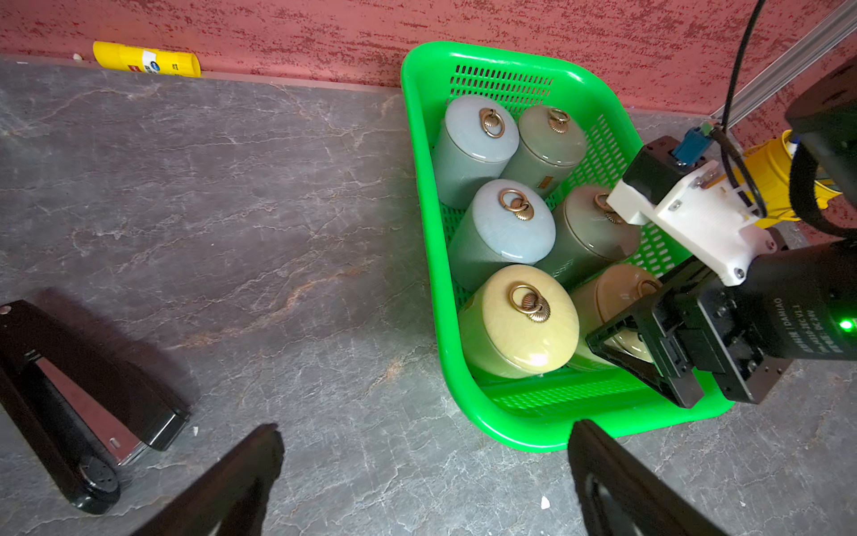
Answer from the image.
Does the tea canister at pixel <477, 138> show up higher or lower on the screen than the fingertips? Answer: Higher.
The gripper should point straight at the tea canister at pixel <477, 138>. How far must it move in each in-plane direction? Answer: Right: 0.051 m; up: 0.060 m.
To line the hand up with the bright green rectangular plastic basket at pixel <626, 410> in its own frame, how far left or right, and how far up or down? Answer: Right: 0.140 m; down: 0.089 m.
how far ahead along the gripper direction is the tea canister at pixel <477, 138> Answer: About 0.244 m.
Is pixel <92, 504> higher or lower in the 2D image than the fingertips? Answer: Lower.
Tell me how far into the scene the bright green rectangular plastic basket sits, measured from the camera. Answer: About 0.208 m.
